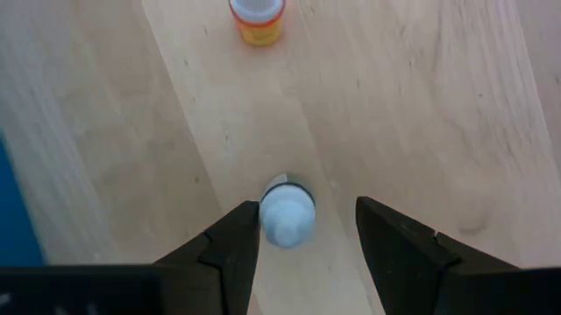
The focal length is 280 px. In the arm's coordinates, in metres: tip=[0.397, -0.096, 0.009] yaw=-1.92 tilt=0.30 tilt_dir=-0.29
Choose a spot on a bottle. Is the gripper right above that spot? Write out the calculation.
Bottle: at (287, 206)
Spot straight below the gripper: (308, 206)
Offset right in the picture ~ -0.009 m
Offset up in the picture ~ 0.004 m
Picture right, in the arm's axes = (cos(yaw), sin(yaw)) = (cos(-1.92), sin(-1.92)) = (-0.342, -0.940)
Picture up, in the arm's axes = (-sin(yaw), cos(yaw)) = (0.940, -0.342)
Move = offset right * picture right + offset up * picture up = -0.009 * (-0.342, -0.940) + 0.004 * (0.940, -0.342) = (0.007, 0.007) m
New position = tip + move = (0.397, -0.096) + (0.007, 0.007) = (0.404, -0.089) m
Distance to move = sqrt(0.007**2 + 0.007**2) = 0.010 m
Lined up (within 0.02 m)? 0.010 < 0.02, so yes
